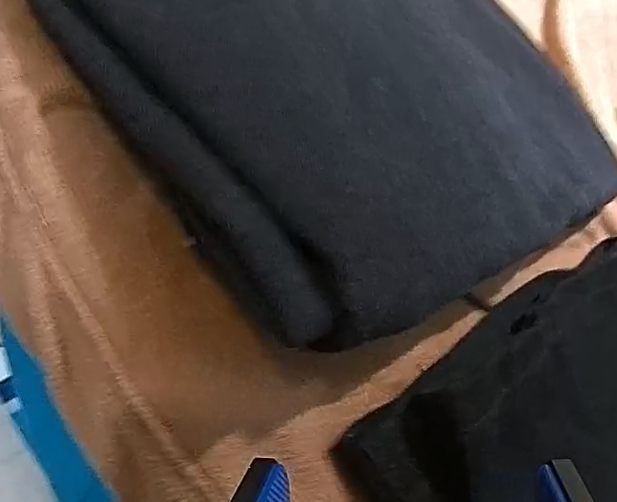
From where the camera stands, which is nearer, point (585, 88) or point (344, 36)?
point (344, 36)

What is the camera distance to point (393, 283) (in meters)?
0.131

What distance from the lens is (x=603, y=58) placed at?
1.531ft

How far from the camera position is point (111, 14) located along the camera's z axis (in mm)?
142

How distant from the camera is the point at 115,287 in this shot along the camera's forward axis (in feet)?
0.466

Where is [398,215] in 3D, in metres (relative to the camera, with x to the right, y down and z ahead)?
(0.023, -0.009, 0.146)

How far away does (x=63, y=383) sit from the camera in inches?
5.60

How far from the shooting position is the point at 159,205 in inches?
6.16

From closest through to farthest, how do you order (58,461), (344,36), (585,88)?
(344,36)
(58,461)
(585,88)

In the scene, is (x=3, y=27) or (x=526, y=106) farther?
(x=526, y=106)

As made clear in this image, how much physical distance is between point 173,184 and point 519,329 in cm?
12.8

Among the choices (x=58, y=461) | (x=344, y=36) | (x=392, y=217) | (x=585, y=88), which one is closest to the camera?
(x=392, y=217)

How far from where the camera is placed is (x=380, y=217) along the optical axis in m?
0.140

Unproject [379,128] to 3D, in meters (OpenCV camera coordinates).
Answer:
(0.020, -0.037, 0.166)

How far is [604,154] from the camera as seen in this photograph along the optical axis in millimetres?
286

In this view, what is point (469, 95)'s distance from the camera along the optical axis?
0.220 meters

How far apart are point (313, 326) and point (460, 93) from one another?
140mm

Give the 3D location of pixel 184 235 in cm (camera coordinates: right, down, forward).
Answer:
(-3.4, -0.5, 15.0)

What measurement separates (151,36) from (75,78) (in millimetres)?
34

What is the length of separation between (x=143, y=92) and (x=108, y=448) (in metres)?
0.091

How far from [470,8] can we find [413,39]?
101 mm

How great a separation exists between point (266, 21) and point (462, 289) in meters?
0.103
